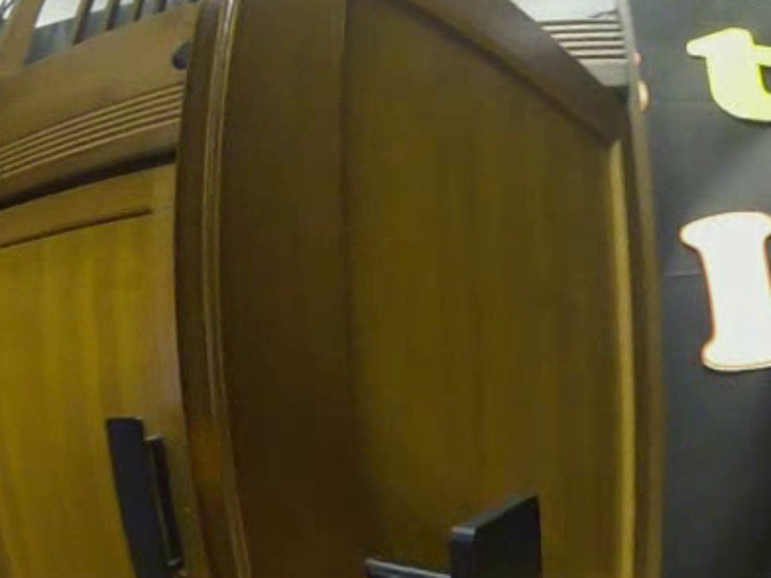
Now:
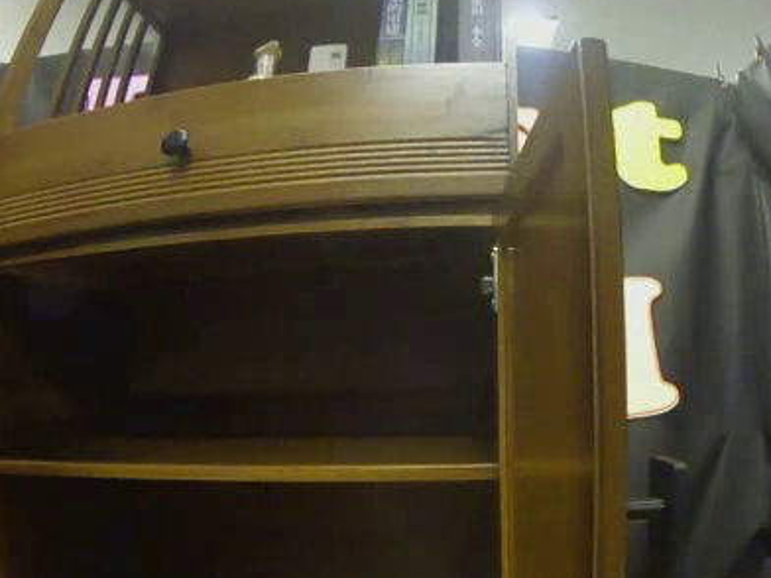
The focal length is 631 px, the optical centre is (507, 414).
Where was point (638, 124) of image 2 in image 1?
[734, 52]
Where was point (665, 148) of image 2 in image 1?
[767, 76]
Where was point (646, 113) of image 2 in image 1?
[741, 40]
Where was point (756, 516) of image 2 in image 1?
out of view
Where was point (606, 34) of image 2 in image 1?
out of view
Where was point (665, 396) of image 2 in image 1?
out of view
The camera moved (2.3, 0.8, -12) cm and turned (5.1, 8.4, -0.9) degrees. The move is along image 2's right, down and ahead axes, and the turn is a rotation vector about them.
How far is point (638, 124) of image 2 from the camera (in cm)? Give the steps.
In image 1: (734, 52)
Lens distortion: too large to triangulate
Depth by eye ≈ 133.6 cm
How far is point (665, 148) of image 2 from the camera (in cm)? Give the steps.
In image 1: (767, 76)
Lens distortion: too large to triangulate
Depth by eye ≈ 133.4 cm
